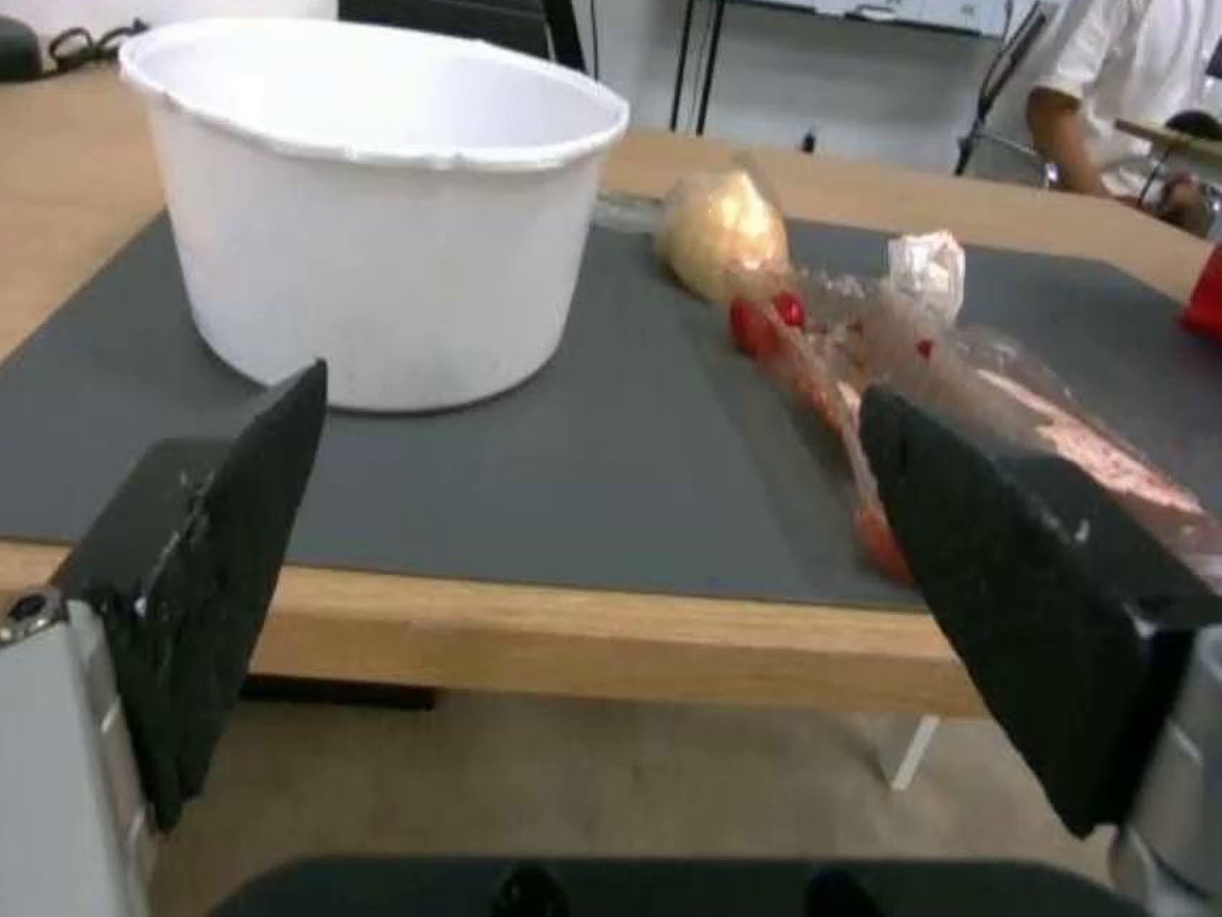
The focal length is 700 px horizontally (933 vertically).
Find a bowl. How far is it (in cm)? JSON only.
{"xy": [374, 210], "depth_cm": 24.8}
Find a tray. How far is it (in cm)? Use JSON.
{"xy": [994, 392], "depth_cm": 32.5}
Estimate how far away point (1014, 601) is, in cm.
8.8
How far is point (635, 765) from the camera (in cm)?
117.6
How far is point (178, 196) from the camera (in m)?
0.27
